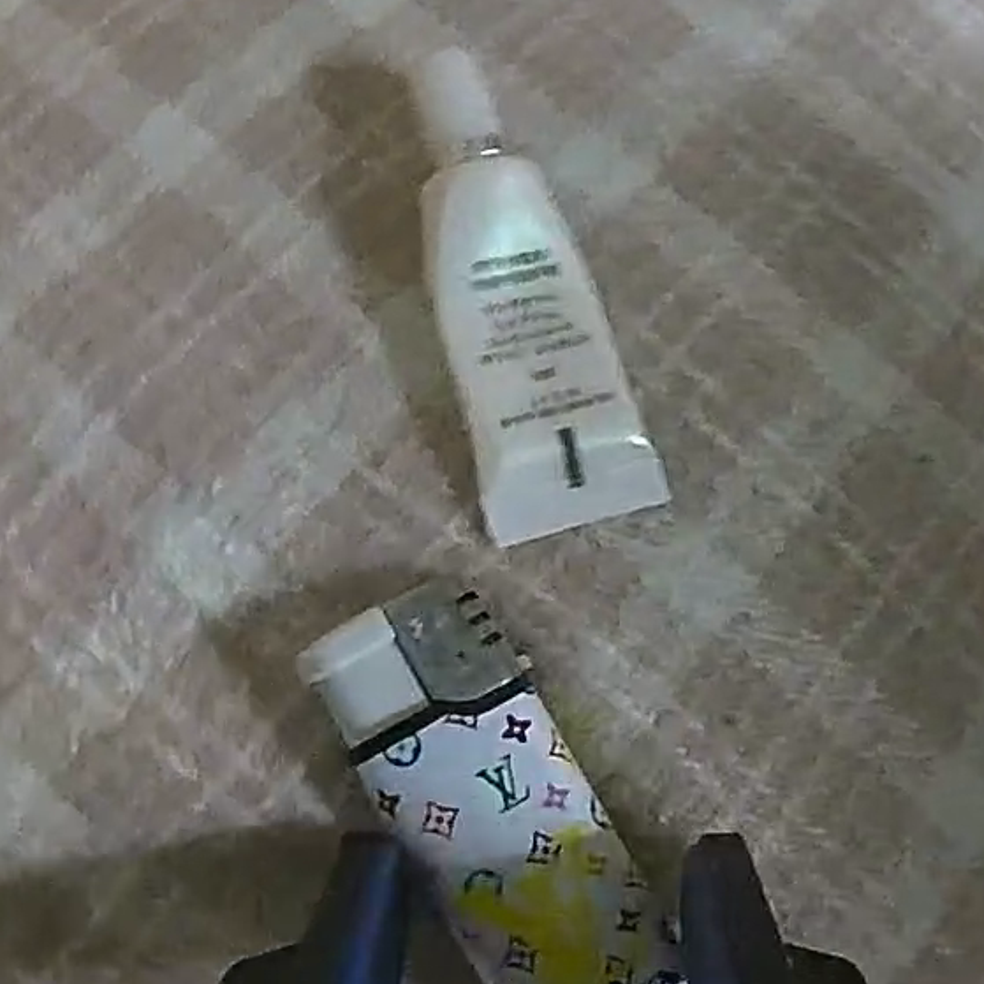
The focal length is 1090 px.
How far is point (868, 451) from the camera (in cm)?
15.7
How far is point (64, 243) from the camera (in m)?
0.143
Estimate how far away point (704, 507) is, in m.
0.150
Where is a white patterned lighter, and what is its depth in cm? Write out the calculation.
Position in the image: (470, 775)
Opposite edges: (460, 942), (628, 849)
Size in pixels = √((628 - 460)² + (942 - 849)²) = 192 px
Real size ≈ 2.2 cm
Depth = focal length × real size / size in pixels = 1090 × 2.2 / 192 = 12.5 cm
